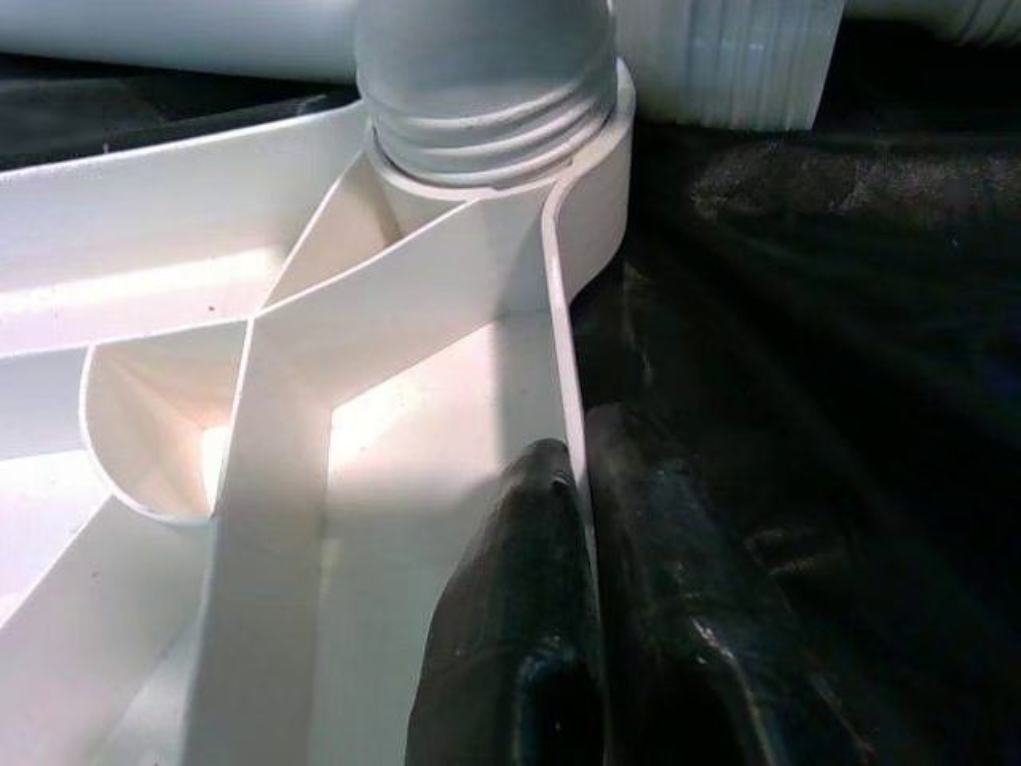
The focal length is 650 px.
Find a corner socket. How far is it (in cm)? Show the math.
Position in the image: (487, 152)
Edge pixels: (361, 94), (614, 94)
Apparent size = 614 - 361 = 253 px
Actual size ≈ 5.1 cm
Depth = focal length × actual size / apparent size = 650 × 5.1 / 253 = 13.1 cm
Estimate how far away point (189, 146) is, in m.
0.159
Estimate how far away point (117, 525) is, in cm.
12.2
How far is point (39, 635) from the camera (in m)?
0.114
